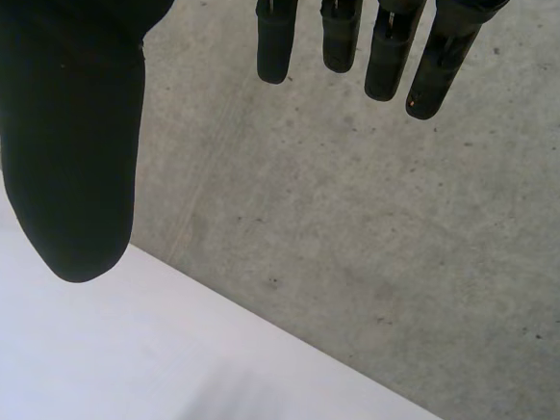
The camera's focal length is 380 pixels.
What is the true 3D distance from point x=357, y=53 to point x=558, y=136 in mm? Approx. 344 millimetres.
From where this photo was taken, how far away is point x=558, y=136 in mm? Approx. 605 millimetres.
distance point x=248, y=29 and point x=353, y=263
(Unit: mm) Approx. 466 millimetres.
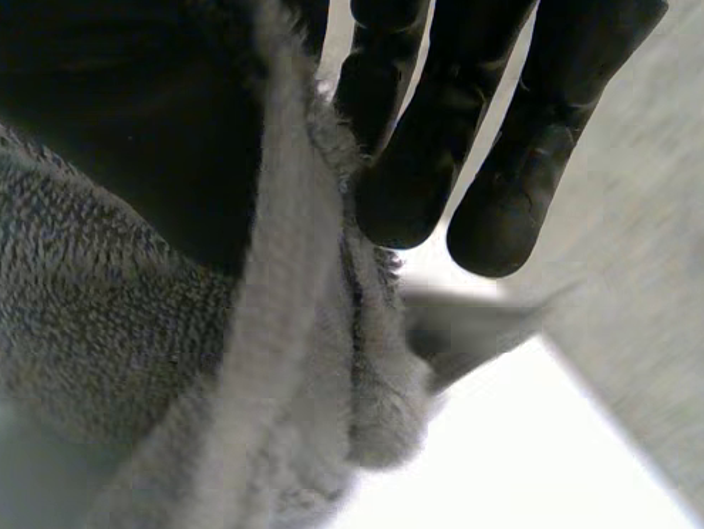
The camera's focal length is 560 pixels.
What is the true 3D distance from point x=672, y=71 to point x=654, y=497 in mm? Approx. 368 millimetres.
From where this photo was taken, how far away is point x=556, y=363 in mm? Approx. 550 millimetres.
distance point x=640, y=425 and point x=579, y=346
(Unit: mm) Approx. 90 millimetres.
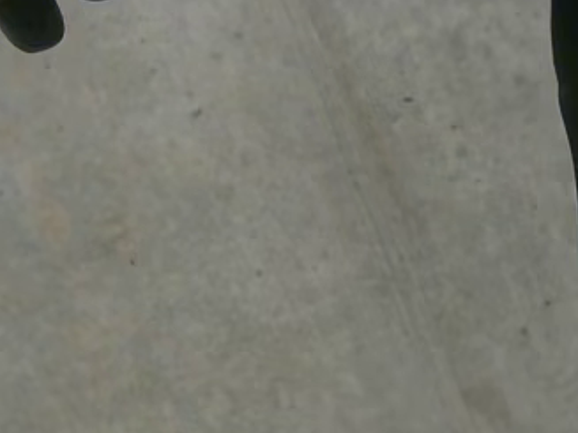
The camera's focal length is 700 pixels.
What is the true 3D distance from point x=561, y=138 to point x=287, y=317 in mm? Approx. 356 millimetres.
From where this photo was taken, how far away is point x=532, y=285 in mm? Approx. 730 millimetres.
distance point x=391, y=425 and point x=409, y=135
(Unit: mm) Approx. 299 millimetres.
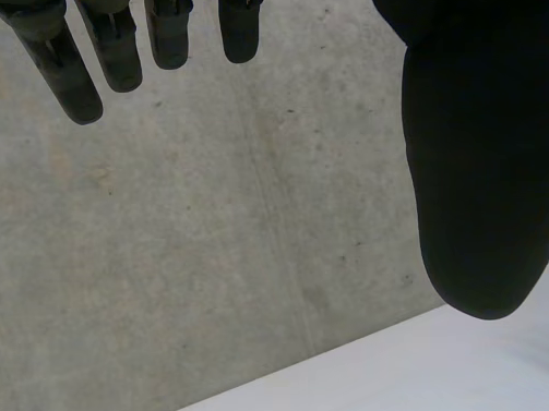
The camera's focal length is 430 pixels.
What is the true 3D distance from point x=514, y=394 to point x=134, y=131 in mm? Approx. 635 millimetres.
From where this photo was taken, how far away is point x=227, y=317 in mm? Approx. 715 millimetres.
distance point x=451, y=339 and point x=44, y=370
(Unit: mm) Approx. 646 millimetres.
